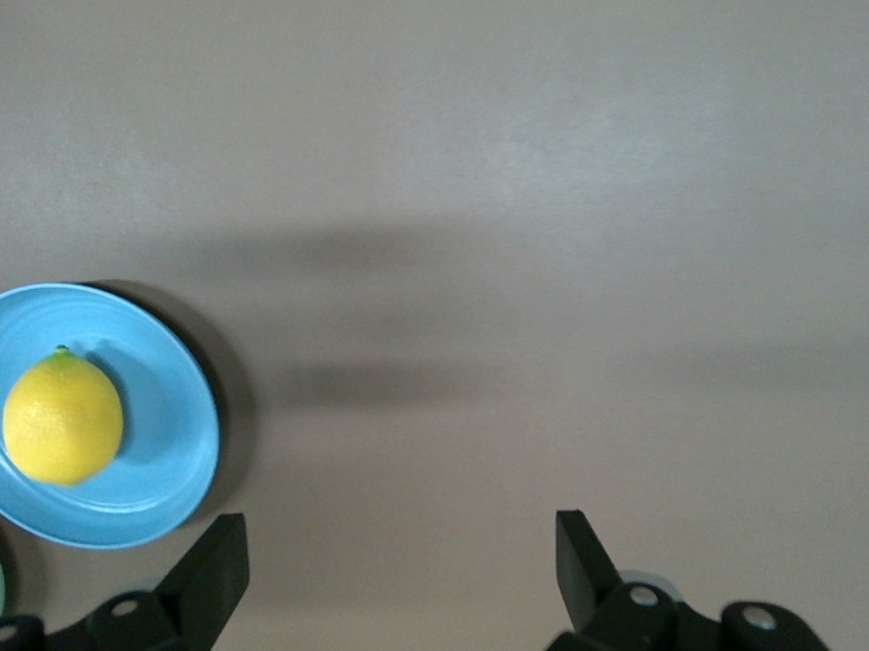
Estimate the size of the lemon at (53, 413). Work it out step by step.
Real size ≈ 7.7 cm
Endpoints: (19, 379), (105, 465)
Size in the image = √((105 - 19)² + (465 - 379)²) = 122 px
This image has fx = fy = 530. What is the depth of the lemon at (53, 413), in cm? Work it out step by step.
Distance = focal length × real size / size in the image = 530 × 7.7 / 122 = 33.5 cm
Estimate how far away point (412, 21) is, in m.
0.32
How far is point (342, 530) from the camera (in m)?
0.40
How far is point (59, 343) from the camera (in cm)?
37.6
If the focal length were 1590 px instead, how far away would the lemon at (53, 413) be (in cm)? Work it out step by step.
Distance = focal length × real size / size in the image = 1590 × 7.7 / 122 = 100.4 cm
